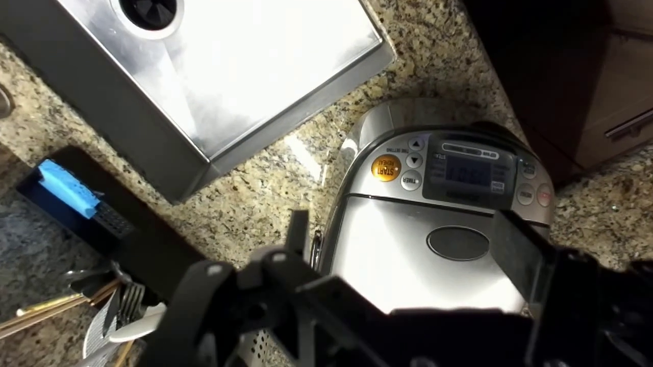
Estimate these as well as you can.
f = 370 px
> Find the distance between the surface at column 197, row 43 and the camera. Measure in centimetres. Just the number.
60.0
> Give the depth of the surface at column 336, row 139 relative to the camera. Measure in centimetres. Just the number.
50.9
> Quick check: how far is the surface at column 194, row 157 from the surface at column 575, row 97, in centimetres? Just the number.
75.2
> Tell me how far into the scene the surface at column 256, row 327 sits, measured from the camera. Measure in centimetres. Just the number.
11.5
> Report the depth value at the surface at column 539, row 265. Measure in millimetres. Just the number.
126
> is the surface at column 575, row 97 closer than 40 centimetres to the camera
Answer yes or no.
no
